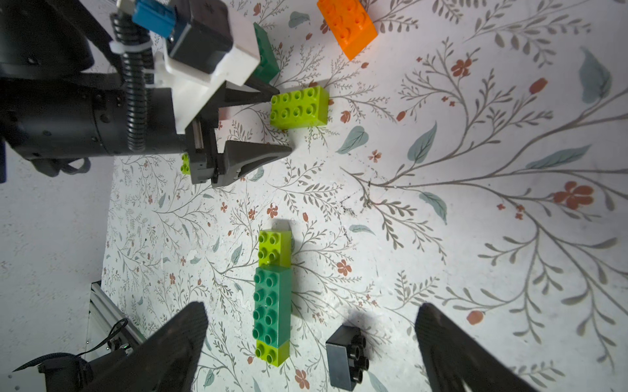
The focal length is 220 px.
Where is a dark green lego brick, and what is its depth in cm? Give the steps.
Pixel: (273, 276)
Endpoints: (253, 306), (291, 307)
Apparent size = √((291 − 253)² + (307 − 306)²) = 38 px
Real size ≈ 3.8 cm
Distance = focal length × real size / apparent size = 220 × 3.8 / 38 = 22.0 cm
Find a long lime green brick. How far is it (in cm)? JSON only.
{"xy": [297, 108], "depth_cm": 23.0}
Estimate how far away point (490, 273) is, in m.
0.154
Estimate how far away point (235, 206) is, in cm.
30.4
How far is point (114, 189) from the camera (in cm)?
55.9
